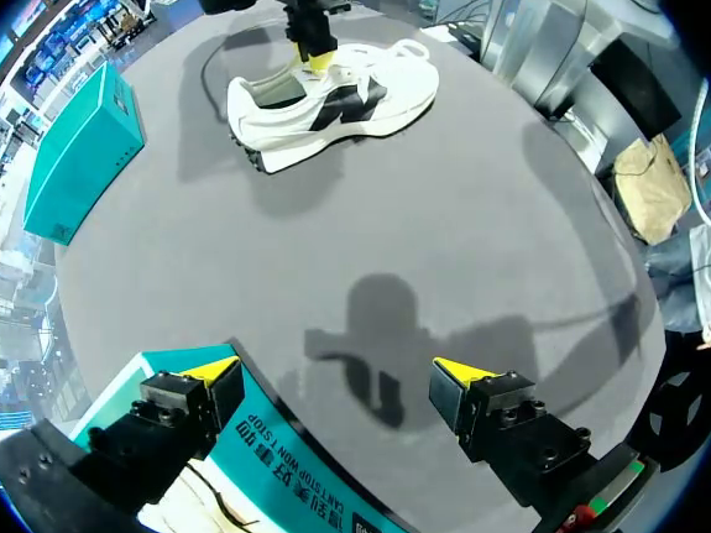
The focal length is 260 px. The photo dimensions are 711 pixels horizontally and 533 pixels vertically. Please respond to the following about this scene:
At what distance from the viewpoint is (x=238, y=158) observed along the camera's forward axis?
31.5 cm

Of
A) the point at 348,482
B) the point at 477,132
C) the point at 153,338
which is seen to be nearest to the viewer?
the point at 348,482

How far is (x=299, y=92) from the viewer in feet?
0.866

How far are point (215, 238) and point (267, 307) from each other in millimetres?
113

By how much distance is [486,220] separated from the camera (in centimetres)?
29.1

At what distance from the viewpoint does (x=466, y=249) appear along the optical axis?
28.5 centimetres

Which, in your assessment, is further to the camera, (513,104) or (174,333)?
(513,104)

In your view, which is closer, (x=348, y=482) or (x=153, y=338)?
(x=348, y=482)

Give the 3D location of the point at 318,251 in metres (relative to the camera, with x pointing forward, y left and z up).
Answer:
(0.286, 0.041, 0.016)

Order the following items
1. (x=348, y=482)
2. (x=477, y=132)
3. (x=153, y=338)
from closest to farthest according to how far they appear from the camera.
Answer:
(x=348, y=482)
(x=153, y=338)
(x=477, y=132)

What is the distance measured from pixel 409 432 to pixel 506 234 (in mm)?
261

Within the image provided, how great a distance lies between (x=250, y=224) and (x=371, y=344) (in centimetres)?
19.7

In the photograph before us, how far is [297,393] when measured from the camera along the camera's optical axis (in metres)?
0.255

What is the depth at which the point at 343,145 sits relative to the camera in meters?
0.315

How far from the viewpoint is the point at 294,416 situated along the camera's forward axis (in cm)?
24.9

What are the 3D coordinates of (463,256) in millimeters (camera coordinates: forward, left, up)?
(283, -123, 12)

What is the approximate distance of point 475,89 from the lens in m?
0.340

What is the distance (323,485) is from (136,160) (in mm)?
575

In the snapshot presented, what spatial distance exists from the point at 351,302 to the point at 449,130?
0.895 feet

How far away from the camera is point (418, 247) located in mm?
286

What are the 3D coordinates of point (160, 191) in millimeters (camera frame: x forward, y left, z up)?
(310, 301, 118)

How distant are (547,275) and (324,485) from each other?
359 millimetres

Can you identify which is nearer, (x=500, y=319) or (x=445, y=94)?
(x=500, y=319)
